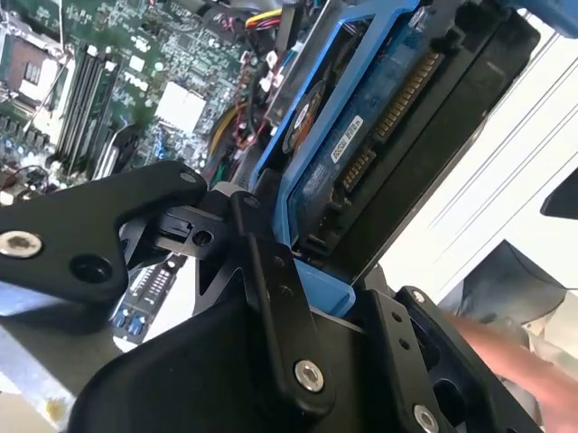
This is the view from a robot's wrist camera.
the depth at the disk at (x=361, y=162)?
10.4 centimeters

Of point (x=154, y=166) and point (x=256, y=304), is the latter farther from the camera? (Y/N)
N

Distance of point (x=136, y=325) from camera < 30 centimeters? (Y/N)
N

